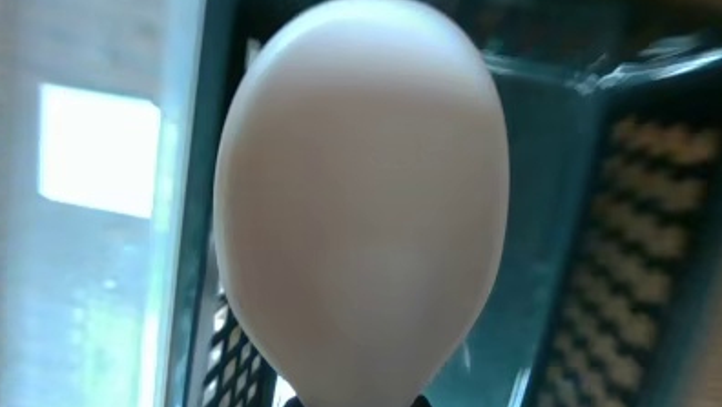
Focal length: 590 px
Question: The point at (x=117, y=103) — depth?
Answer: ~23.3 cm.

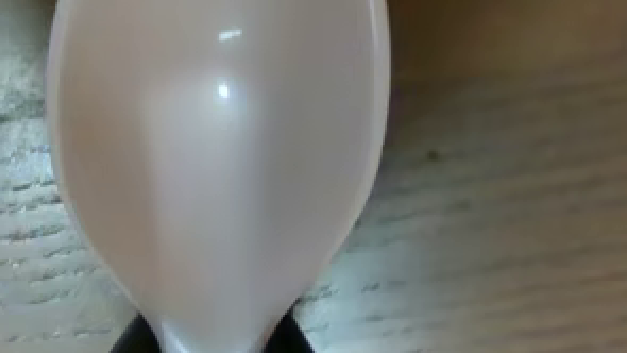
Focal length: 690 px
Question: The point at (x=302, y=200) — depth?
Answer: ~7.7 cm.

